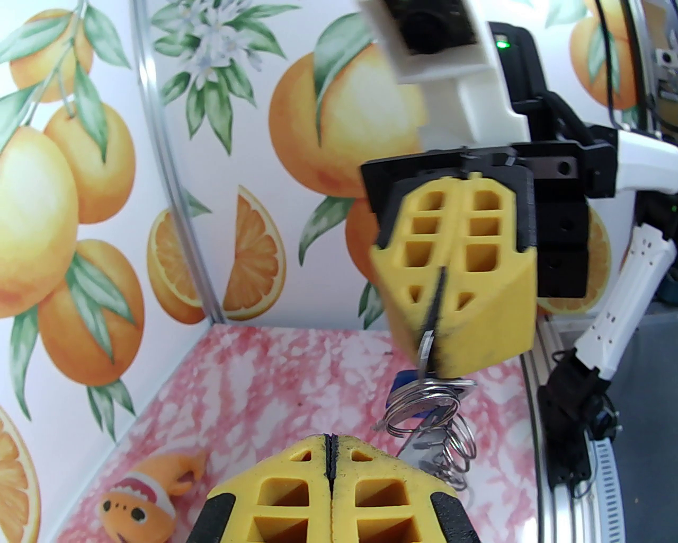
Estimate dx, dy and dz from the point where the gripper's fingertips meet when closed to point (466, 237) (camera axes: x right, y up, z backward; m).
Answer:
(0.044, 0.056, -0.005)

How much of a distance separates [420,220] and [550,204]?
0.06 metres

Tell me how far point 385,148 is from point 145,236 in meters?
0.52

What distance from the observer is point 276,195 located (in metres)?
0.71

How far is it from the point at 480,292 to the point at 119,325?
694 millimetres

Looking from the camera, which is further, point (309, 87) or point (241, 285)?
point (241, 285)

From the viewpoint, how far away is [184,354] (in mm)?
770

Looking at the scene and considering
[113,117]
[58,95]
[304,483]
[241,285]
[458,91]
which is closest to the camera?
[304,483]

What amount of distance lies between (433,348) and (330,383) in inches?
22.50

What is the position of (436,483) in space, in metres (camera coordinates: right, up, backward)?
(0.022, -0.045, -0.064)

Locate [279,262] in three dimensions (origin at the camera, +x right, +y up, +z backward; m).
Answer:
(-0.113, 0.022, -0.781)

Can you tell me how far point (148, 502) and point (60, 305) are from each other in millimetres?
354

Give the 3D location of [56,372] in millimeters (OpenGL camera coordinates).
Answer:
(-466, -169, -444)

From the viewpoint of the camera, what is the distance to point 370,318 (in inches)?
31.14

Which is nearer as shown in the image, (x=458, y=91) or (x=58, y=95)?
(x=458, y=91)

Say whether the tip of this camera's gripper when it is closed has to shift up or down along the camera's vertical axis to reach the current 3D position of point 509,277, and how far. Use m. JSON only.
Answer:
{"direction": "up", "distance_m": 0.045}

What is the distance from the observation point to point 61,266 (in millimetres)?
472

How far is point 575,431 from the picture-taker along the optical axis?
0.38 meters

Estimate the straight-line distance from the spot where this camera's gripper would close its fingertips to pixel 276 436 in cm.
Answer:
49.6

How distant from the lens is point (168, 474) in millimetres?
425

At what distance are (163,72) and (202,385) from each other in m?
0.67

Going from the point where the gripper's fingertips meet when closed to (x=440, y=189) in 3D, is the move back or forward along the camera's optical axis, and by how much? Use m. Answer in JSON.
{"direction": "forward", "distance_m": 0.023}

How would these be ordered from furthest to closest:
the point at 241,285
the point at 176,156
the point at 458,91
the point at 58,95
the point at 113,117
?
the point at 241,285 > the point at 176,156 > the point at 113,117 > the point at 58,95 > the point at 458,91

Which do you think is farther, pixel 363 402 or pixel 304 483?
pixel 363 402

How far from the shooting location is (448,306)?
0.283 ft

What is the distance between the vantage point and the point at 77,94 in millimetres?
458

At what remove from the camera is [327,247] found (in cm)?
73.3
